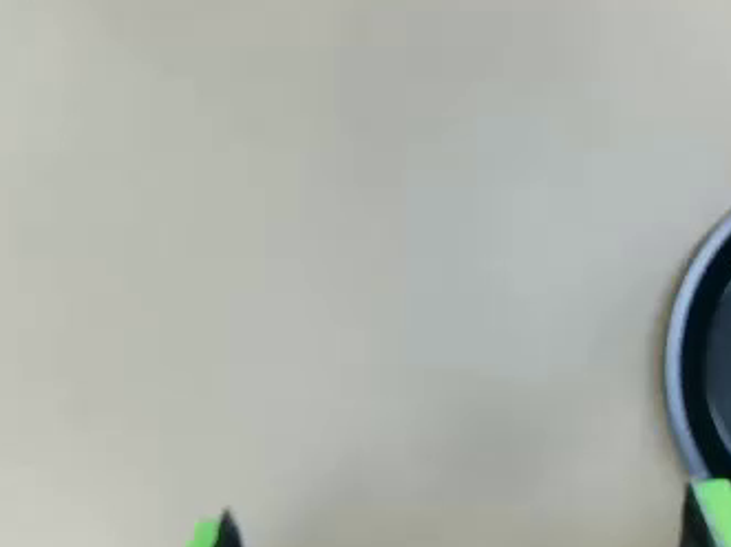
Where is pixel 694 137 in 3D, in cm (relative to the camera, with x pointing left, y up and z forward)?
(-10.1, 4.1, 23.1)

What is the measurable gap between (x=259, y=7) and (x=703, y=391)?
0.195 m

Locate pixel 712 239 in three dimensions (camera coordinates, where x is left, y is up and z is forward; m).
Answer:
(-0.100, 0.009, 0.218)

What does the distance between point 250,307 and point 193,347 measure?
0.95 inches

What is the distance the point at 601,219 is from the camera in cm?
23.5

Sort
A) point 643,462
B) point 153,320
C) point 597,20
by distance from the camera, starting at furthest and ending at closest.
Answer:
point 153,320
point 597,20
point 643,462

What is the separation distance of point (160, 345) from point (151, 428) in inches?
1.11

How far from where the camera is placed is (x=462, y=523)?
232mm

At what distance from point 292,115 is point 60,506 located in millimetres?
159

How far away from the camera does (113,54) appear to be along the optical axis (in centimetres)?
28.4

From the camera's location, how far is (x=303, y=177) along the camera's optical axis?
259 millimetres

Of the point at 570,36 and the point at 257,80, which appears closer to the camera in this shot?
the point at 570,36

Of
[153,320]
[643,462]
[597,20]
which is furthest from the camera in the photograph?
[153,320]

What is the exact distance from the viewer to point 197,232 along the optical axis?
0.265 metres

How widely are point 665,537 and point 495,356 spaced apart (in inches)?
2.96

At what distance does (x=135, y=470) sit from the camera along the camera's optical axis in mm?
258

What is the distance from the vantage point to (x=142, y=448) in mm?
259

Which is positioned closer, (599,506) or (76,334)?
(599,506)

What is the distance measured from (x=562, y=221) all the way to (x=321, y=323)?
8.1cm

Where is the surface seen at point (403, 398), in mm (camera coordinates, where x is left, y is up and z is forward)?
(-11, -38, 241)

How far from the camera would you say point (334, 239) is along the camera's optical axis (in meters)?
0.253

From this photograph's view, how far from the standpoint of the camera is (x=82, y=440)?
26.5 centimetres

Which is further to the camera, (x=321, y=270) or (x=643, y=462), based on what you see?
(x=321, y=270)
